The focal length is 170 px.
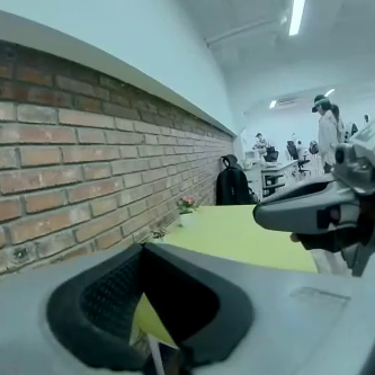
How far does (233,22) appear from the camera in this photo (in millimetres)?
2003

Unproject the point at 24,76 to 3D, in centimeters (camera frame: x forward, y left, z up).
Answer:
(24.2, 40.1, 28.5)

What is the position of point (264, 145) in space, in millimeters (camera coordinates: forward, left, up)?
(4361, -2001, 1010)

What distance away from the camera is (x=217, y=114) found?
1.79 meters

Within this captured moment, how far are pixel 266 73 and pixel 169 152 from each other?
354.5 cm

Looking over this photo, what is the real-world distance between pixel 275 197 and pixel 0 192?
49.7cm

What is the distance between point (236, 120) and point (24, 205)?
3.94 metres

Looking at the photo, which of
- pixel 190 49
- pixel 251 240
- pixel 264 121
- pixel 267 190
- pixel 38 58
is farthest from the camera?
pixel 264 121

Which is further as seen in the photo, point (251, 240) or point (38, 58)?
point (251, 240)

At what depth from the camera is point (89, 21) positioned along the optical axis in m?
0.28

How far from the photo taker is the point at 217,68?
268.2 cm

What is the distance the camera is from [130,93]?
2.159 feet

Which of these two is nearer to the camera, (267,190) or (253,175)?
(253,175)

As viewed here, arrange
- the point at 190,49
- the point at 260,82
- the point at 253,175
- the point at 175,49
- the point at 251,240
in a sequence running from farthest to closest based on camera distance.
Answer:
1. the point at 260,82
2. the point at 253,175
3. the point at 190,49
4. the point at 175,49
5. the point at 251,240

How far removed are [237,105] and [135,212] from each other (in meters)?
3.67

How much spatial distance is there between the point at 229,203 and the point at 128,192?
1340 millimetres

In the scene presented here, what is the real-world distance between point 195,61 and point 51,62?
1.32 metres

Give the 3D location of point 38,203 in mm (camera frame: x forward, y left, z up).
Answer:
(311, 352, -52)

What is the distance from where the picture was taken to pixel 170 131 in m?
1.01

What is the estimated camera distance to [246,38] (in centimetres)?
256.9

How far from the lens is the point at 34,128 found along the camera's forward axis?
292 mm

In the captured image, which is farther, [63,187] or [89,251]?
[89,251]

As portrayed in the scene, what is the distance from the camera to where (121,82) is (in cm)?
60.2
